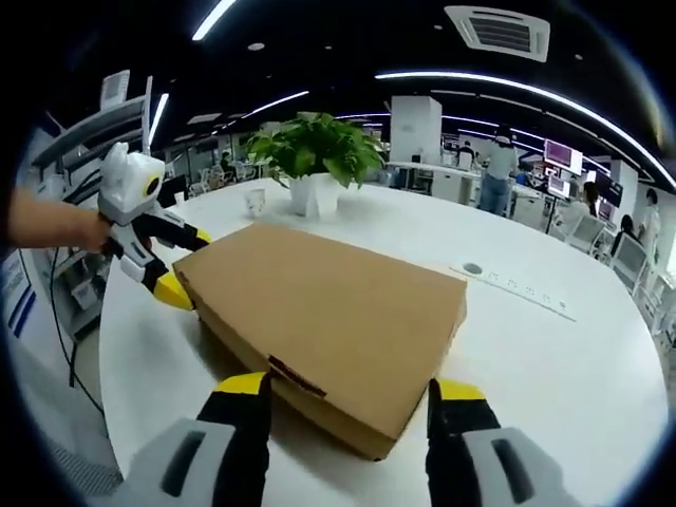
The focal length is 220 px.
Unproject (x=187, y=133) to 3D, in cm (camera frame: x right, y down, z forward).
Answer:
(-456.6, -399.9, 417.0)

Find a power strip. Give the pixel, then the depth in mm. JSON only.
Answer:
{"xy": [517, 292], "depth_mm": 313}

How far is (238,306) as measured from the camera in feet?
0.476

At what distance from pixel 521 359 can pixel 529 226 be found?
2.966 metres

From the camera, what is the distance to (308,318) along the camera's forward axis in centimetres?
13.4

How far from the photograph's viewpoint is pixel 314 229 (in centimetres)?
53.3

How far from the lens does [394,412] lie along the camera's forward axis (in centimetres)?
8.2

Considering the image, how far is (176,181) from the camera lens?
5.930 ft

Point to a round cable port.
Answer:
(473,269)

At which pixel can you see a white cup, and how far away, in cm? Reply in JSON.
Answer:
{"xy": [257, 201], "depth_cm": 62.6}

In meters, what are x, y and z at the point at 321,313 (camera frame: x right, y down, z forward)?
(-0.016, 0.025, 0.137)

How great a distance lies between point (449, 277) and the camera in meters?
0.170

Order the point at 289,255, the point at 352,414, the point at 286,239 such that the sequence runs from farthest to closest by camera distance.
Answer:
the point at 286,239 > the point at 289,255 > the point at 352,414

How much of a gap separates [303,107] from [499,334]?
6.630 meters

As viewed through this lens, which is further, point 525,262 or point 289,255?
point 525,262

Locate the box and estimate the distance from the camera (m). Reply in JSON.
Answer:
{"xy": [326, 317], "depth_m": 0.134}

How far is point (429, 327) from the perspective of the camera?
125 millimetres

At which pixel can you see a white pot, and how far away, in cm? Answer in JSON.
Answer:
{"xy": [315, 195], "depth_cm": 58.7}

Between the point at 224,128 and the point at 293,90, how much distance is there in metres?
2.616

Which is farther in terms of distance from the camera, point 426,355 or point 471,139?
point 471,139

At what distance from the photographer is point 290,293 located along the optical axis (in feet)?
0.508

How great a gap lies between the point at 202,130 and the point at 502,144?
23.136 feet
